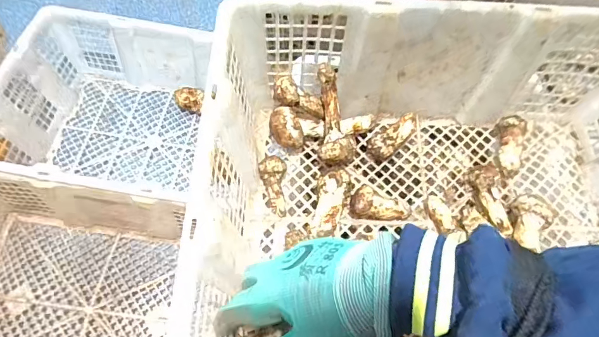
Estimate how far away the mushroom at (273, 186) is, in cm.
46.8
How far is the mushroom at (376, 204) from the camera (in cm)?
46.3
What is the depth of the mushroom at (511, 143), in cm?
50.6
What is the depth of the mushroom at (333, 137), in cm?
47.2
